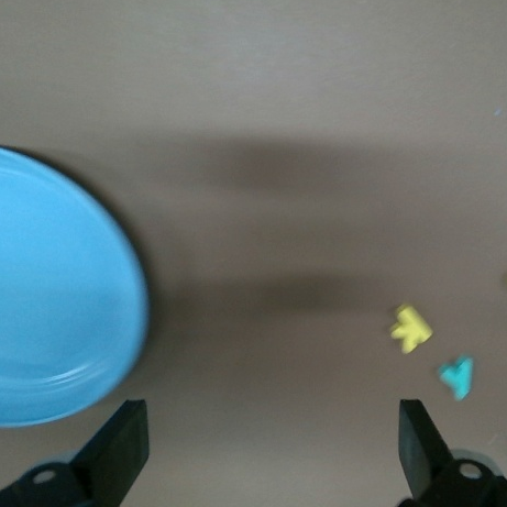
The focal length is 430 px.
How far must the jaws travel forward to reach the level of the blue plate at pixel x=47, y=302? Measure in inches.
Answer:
5.0
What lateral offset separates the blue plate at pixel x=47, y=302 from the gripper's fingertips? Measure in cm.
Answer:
16.4 left
